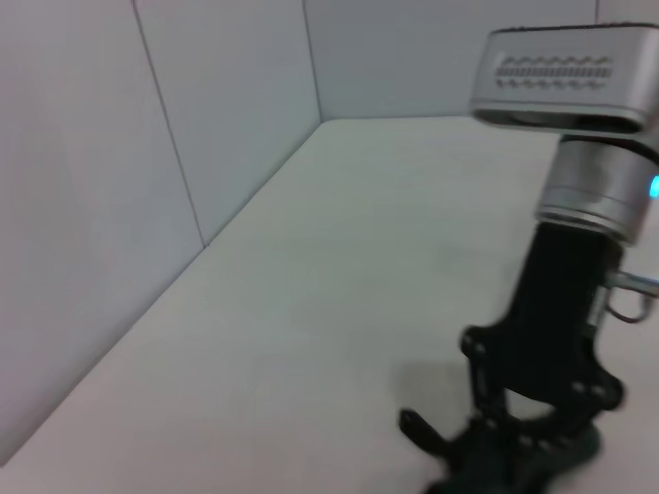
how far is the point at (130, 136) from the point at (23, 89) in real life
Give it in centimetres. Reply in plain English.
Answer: I'd say 12.0cm.
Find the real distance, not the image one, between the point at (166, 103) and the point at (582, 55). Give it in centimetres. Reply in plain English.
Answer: Straight line: 41.4cm.
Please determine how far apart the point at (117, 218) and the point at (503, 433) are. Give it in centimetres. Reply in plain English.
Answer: About 37.6cm, straight-line.
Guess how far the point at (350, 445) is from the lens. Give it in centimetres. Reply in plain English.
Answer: Somewhere near 43.4cm.
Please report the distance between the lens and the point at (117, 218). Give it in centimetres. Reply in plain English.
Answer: The camera is 56.4cm from the point at (117, 218).
